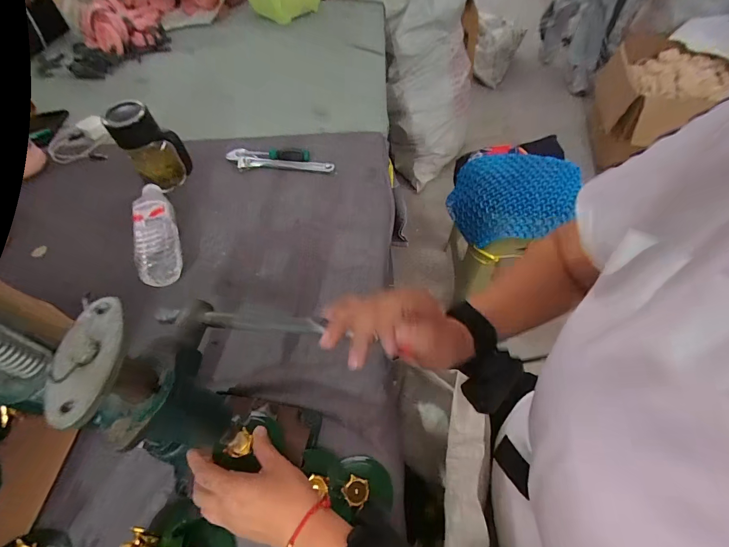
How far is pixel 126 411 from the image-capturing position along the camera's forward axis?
23.4 centimetres

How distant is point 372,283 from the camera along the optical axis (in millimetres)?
594

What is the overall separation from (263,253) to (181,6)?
1206 millimetres

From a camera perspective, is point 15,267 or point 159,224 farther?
point 15,267

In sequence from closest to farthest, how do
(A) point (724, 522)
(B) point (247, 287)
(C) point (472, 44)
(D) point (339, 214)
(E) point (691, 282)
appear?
(A) point (724, 522)
(E) point (691, 282)
(B) point (247, 287)
(D) point (339, 214)
(C) point (472, 44)

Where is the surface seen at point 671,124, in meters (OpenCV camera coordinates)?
(1.621, -0.788, 1.881)

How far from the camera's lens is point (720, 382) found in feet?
0.591

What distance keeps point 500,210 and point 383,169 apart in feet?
1.273

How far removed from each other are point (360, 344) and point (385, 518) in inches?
9.06

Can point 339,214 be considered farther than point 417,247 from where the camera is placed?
No

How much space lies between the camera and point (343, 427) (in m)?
0.441

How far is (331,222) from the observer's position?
65.3cm

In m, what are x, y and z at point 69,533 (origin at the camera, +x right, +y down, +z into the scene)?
(-0.332, 0.293, 0.402)

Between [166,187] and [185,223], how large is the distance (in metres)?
0.126

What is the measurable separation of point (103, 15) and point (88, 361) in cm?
132.6

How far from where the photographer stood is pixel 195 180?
29.06 inches

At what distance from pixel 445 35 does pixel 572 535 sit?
1.929 meters

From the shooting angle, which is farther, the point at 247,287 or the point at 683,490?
the point at 247,287

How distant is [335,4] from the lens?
1.216m

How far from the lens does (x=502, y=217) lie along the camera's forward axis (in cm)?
95.3

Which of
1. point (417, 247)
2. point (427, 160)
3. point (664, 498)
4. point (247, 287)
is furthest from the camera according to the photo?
point (427, 160)

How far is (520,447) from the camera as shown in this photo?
413mm

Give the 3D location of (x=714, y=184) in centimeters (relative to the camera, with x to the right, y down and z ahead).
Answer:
(20.5, -5.2, 20.8)
